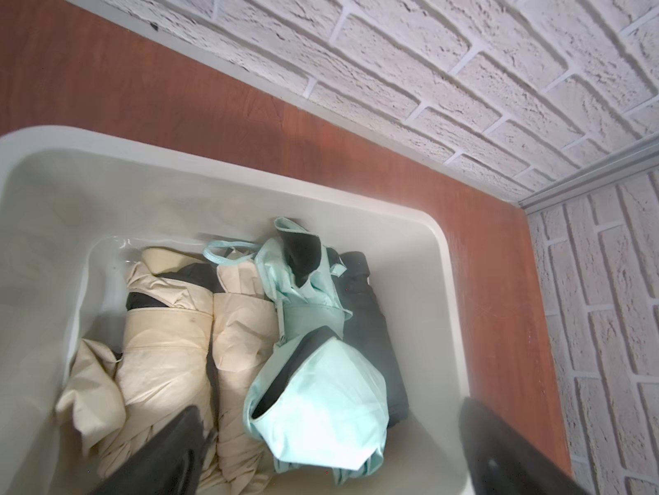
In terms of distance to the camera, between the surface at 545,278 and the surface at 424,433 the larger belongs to the surface at 545,278.
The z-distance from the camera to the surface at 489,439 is three inches.
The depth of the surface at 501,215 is twenty-three inches.
